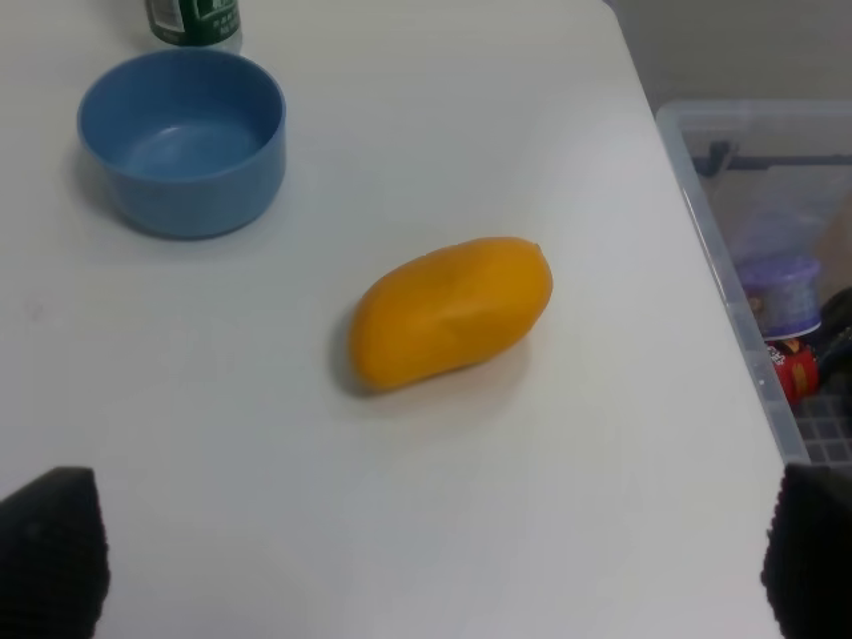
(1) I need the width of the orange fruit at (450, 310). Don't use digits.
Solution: six centimetres
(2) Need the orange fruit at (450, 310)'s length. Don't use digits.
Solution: eleven centimetres
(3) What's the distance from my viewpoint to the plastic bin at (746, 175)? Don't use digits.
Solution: sixty-two centimetres
